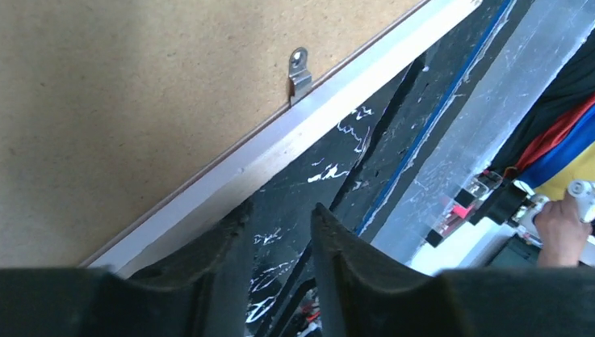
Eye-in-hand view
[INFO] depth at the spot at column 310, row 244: 0.262 m
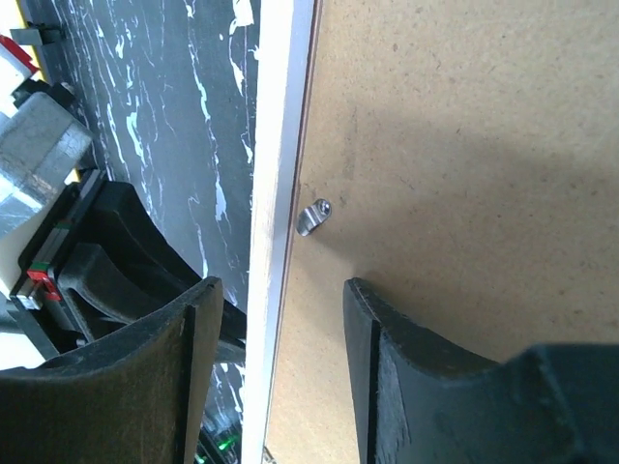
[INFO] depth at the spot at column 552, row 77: 0.081 m
